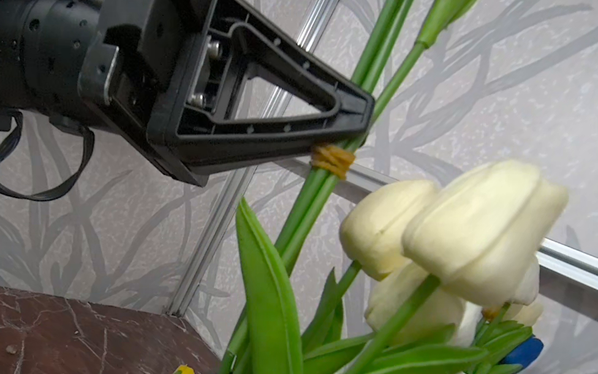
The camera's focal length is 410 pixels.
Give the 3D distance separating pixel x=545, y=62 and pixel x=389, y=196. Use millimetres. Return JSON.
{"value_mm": 566}

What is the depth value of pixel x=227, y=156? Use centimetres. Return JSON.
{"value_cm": 18.0}

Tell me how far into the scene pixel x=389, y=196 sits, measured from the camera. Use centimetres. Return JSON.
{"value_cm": 20.0}

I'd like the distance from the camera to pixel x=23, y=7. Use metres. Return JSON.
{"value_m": 0.181}

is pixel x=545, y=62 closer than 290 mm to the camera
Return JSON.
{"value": false}

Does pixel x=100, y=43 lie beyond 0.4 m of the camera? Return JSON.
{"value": false}

